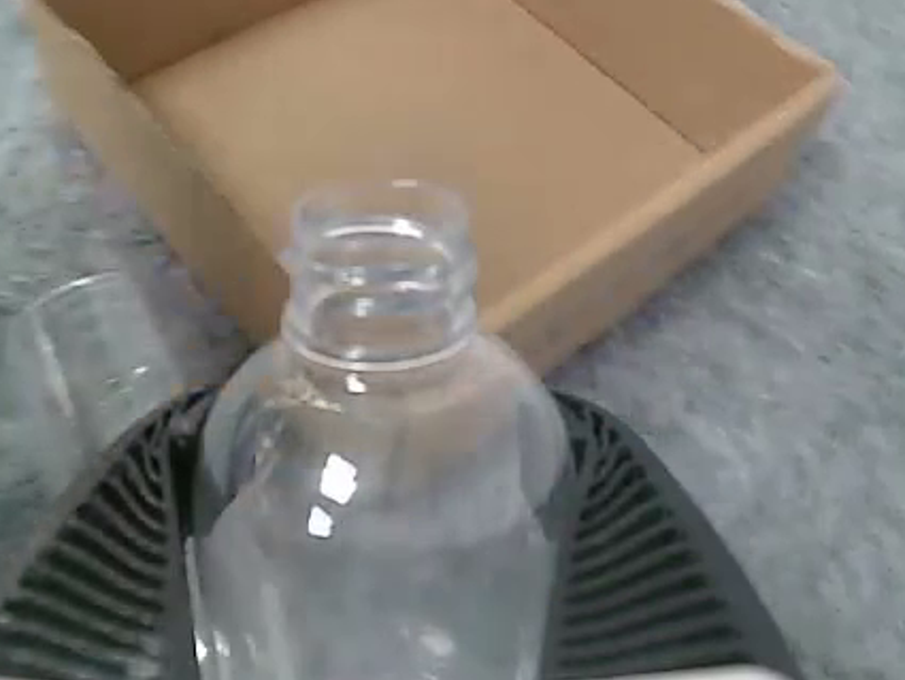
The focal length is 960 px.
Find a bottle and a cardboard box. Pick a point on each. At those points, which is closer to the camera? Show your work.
Bottle: pixel (382, 480), depth ≈ 10.7 cm
Cardboard box: pixel (401, 1), depth ≈ 31.9 cm
Depths: 10.7 < 31.9
Closer: bottle
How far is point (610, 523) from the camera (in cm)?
10.2
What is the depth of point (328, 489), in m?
0.107
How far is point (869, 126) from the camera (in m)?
0.310
